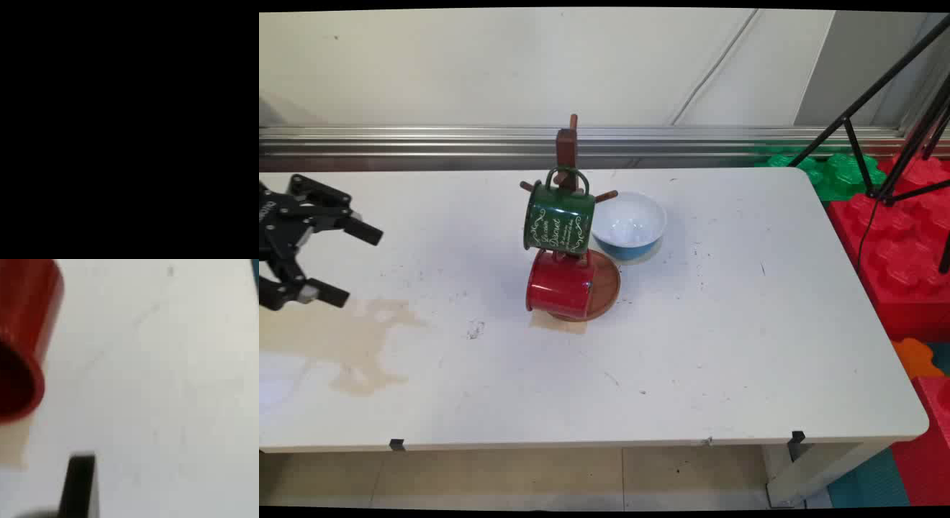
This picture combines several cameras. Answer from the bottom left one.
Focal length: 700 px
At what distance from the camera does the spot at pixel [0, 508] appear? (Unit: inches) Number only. 18.6
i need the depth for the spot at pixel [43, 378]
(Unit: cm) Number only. 41.4
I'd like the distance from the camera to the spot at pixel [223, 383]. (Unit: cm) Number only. 53.4
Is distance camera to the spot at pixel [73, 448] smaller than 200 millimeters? Nope
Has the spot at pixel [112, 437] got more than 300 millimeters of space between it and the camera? Yep
